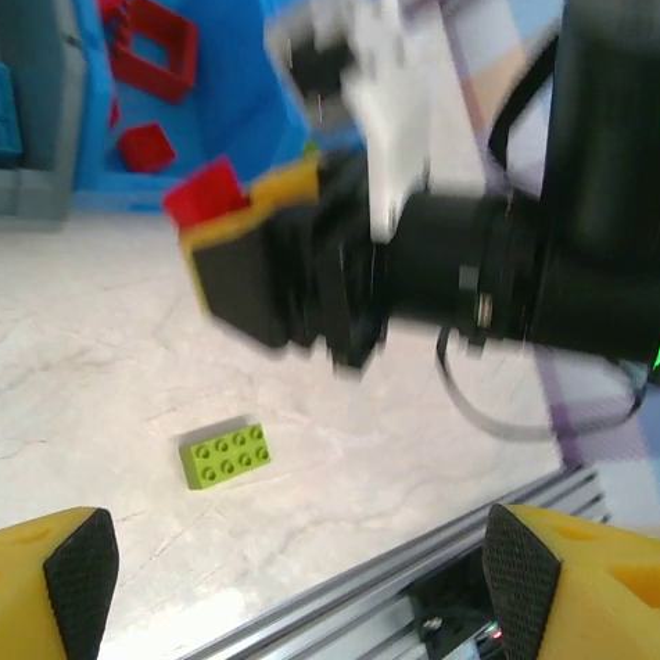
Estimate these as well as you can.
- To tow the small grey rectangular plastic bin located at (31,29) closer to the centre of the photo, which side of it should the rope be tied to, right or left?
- Right
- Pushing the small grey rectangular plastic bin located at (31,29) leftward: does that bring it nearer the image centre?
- No
